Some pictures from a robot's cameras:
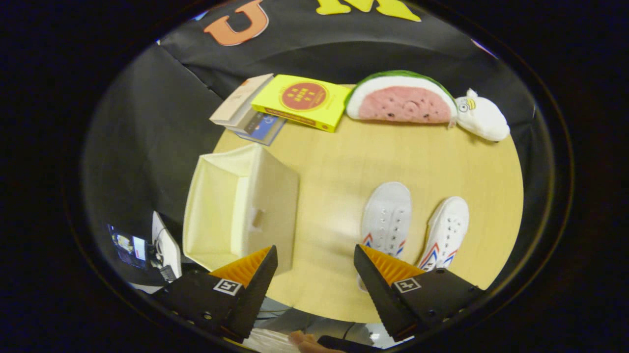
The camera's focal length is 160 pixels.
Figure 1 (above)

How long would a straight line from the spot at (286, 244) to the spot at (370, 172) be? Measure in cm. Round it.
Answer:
25 centimeters
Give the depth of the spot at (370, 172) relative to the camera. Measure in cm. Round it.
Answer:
34 centimeters
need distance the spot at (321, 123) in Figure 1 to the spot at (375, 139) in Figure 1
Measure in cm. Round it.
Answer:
14 centimeters
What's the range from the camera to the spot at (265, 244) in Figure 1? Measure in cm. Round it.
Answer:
23 centimeters
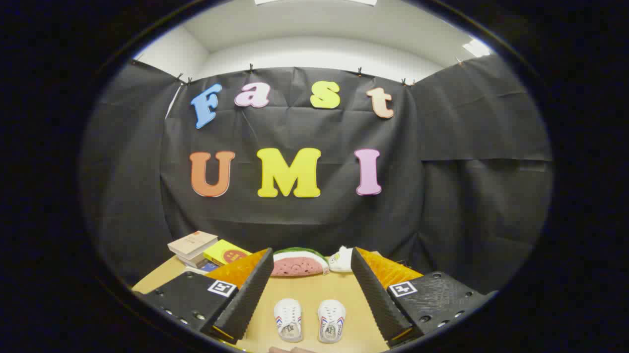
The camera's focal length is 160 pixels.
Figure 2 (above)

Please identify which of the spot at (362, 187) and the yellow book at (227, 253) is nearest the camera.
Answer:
the yellow book at (227, 253)
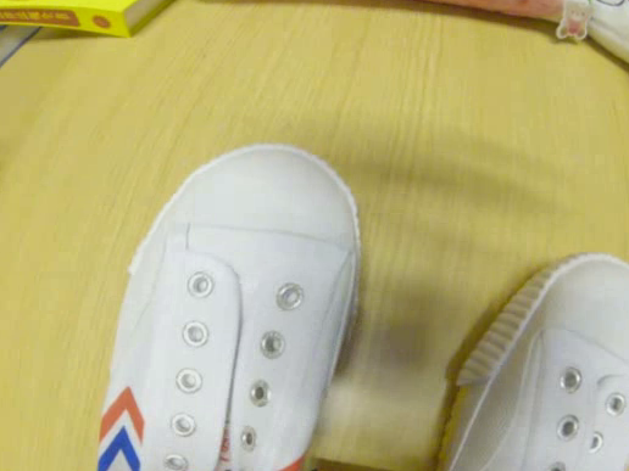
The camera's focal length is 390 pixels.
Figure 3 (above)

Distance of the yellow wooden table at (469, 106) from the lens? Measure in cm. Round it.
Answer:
21 centimeters
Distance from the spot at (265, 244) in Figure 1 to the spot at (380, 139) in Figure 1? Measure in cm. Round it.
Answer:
36 centimeters
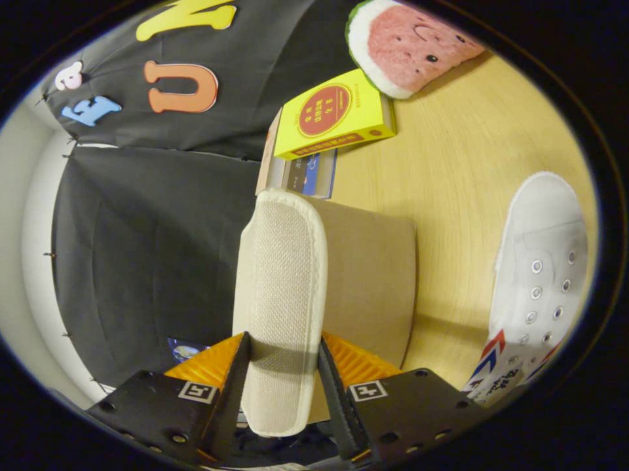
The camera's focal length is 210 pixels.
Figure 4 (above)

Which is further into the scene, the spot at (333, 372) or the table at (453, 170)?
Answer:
the table at (453, 170)
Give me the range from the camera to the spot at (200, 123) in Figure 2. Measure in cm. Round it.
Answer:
82 centimeters
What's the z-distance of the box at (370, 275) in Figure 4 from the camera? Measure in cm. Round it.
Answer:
16 centimeters
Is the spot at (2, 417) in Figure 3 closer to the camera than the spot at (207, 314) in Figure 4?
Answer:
yes
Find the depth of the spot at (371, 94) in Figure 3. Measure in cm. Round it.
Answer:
21 centimeters
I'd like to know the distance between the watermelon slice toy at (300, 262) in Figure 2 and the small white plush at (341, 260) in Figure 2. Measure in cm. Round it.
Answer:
17 centimeters
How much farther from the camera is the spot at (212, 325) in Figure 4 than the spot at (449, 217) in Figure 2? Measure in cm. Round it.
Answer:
32 centimeters
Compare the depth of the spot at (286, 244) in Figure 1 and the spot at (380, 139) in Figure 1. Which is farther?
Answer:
the spot at (380, 139) in Figure 1
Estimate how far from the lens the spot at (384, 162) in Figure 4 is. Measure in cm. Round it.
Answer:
28 centimeters
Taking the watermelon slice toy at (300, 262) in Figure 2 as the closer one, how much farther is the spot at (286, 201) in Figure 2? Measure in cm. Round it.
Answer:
29 centimeters
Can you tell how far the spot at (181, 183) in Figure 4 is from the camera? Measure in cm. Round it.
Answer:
82 centimeters
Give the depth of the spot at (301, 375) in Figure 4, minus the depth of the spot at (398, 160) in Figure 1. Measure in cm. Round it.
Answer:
-22 centimeters
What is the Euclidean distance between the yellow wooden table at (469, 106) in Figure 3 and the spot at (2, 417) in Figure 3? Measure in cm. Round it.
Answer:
35 centimeters
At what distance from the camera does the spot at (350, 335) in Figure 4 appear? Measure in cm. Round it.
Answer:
15 centimeters
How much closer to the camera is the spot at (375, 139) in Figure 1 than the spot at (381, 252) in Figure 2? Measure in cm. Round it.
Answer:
49 centimeters
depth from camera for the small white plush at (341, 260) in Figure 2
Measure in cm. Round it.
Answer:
57 centimeters
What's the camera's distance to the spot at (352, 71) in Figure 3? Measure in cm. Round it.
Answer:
22 centimeters
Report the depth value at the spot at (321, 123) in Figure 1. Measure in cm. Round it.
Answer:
38 centimeters
